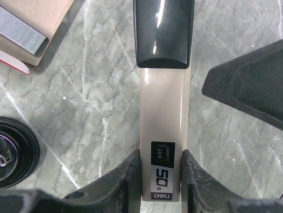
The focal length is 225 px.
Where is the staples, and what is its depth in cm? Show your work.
Pixel: (6, 23)
Endpoints: (2, 34), (13, 15)
Apparent size = √((13 - 2)² + (34 - 15)²) = 22 px
True size ≈ 1.2 cm
Distance = focal length · true size / apparent size = 225 · 1.2 / 22 = 12.3 cm
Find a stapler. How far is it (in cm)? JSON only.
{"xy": [164, 105], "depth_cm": 11.5}
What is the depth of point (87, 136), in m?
0.150
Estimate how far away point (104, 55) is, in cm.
14.8
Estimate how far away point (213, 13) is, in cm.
17.8
